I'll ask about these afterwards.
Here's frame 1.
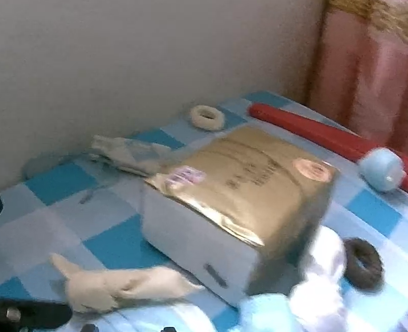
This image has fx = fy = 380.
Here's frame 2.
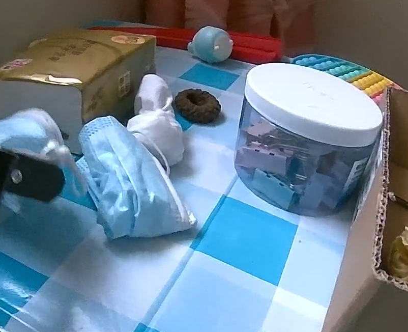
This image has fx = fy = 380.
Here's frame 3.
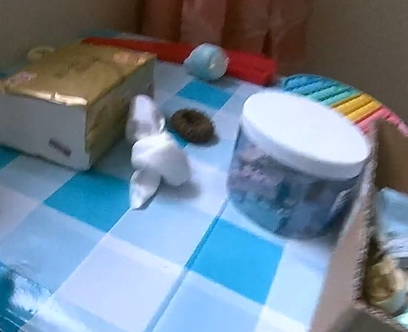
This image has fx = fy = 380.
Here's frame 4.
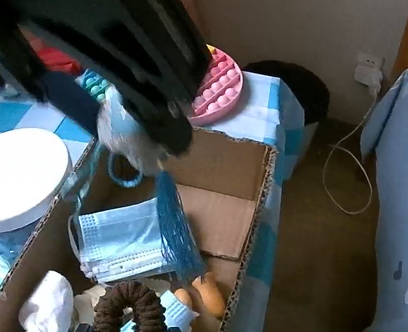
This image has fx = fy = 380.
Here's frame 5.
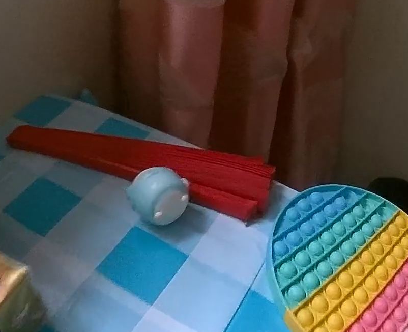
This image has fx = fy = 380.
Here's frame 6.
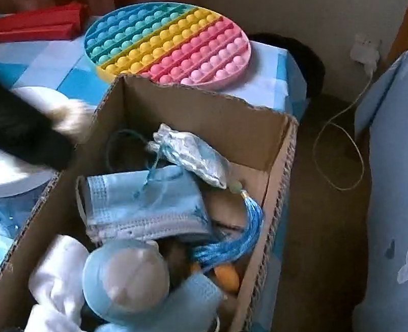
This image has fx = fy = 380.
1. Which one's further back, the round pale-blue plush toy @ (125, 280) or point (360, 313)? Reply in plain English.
Between the round pale-blue plush toy @ (125, 280) and point (360, 313), the greater distance from the camera belongs to point (360, 313).
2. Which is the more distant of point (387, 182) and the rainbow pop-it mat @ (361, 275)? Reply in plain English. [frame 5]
Comparing how far point (387, 182) and the rainbow pop-it mat @ (361, 275) are from the camera, the farther is point (387, 182).
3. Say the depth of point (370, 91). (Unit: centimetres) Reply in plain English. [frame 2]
The camera sees point (370, 91) at a depth of 45.3 centimeters.
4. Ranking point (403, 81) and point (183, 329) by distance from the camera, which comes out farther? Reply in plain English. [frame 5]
Between point (403, 81) and point (183, 329), the greater distance from the camera belongs to point (403, 81).
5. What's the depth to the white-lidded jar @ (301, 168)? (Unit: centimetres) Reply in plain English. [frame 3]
The estimated depth of the white-lidded jar @ (301, 168) from the camera is 23.5 centimeters.
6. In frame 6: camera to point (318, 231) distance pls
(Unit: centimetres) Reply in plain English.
Judging by eye, point (318, 231) is 95.5 centimeters from the camera.
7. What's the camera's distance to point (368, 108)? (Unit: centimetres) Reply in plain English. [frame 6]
Point (368, 108) lies at roughly 97.3 centimeters from the camera.
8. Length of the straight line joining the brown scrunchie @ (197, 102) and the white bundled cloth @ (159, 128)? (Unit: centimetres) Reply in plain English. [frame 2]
The Euclidean distance from the brown scrunchie @ (197, 102) to the white bundled cloth @ (159, 128) measures 10.8 centimeters.
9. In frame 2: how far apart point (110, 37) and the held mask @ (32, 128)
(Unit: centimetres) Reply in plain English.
The distance separating point (110, 37) and the held mask @ (32, 128) is roughly 17.5 centimeters.
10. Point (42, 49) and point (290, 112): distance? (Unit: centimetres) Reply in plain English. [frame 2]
The distance separating point (42, 49) and point (290, 112) is roughly 20.5 centimeters.
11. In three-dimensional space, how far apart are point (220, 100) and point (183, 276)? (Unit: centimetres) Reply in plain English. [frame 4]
Straight-line distance, point (220, 100) to point (183, 276): 23.1 centimeters.
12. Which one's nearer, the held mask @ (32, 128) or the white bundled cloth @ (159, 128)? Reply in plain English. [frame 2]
Checking the held mask @ (32, 128) against the white bundled cloth @ (159, 128), the one with less depth is the held mask.
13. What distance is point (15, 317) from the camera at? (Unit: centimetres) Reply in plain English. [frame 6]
Seen from the camera, point (15, 317) lies at a depth of 18.3 centimeters.
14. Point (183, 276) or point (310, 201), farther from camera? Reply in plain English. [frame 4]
Of point (183, 276) and point (310, 201), the more distant from the viewpoint is point (310, 201).
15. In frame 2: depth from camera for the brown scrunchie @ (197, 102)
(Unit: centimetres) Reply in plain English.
The brown scrunchie @ (197, 102) lies at roughly 34.9 centimeters from the camera.
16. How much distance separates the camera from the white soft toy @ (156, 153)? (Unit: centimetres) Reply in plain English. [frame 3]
The z-distance from the camera to the white soft toy @ (156, 153) is 26.2 centimeters.
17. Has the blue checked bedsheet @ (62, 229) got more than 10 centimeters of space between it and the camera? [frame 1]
yes
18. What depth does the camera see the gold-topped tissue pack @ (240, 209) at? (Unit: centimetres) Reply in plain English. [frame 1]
The photo places the gold-topped tissue pack @ (240, 209) at a depth of 23.0 centimeters.
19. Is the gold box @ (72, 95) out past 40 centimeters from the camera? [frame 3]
no
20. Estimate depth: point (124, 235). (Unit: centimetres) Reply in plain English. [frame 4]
Point (124, 235) is at a depth of 25.1 centimeters.
